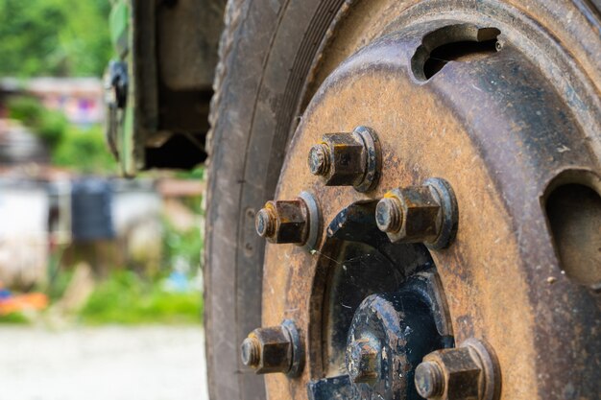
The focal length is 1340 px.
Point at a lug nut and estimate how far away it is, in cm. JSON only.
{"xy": [420, 214], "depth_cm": 83.6}
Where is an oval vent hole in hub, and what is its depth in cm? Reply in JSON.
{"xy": [452, 48], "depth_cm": 94.3}
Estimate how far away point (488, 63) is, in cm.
86.4
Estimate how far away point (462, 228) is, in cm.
83.0
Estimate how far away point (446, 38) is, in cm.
92.0
